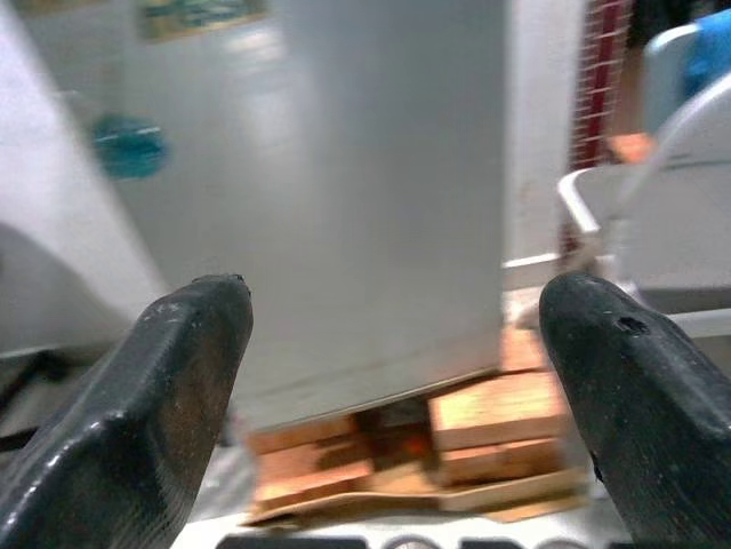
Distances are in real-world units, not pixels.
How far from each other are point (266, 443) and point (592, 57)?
94.7cm

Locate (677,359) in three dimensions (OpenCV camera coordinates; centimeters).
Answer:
(4.5, 1.3, 6.6)

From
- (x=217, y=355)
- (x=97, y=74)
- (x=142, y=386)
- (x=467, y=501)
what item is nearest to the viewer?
(x=142, y=386)

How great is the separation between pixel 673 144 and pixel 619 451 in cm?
44.4

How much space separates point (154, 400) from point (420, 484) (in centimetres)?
86.6

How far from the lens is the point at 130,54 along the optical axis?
1.234 feet

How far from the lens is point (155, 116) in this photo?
1.345 ft

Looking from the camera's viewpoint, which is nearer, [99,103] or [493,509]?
[99,103]

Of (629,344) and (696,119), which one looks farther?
(696,119)

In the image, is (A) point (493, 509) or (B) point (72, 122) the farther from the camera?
(A) point (493, 509)

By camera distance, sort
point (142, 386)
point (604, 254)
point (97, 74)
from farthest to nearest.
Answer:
point (604, 254)
point (97, 74)
point (142, 386)

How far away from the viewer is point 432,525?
2.638ft

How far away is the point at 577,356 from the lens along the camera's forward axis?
0.286ft

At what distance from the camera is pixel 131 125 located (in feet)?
1.350

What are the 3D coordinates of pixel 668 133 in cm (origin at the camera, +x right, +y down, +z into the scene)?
(27.8, -12.8, 41.9)

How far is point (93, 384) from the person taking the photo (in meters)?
0.063

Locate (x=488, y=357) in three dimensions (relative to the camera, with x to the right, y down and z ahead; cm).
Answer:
(19.6, 13.6, 74.0)

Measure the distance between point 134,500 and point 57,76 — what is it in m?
0.432

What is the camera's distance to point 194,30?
37.3 cm

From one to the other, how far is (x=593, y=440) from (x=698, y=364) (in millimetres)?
25

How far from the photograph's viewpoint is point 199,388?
73mm

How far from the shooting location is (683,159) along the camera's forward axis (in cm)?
44.3
